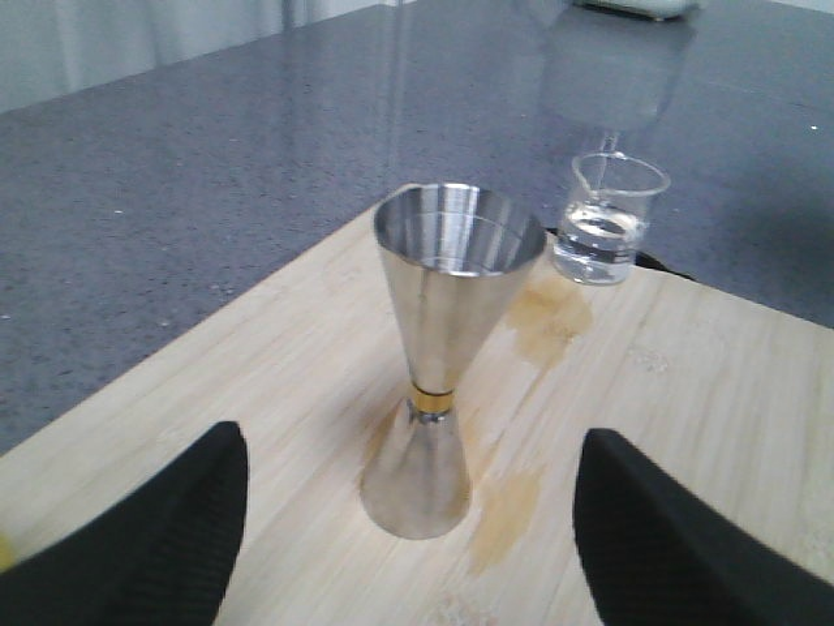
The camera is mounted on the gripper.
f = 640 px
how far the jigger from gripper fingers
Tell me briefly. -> About 6.7 centimeters straight-line.
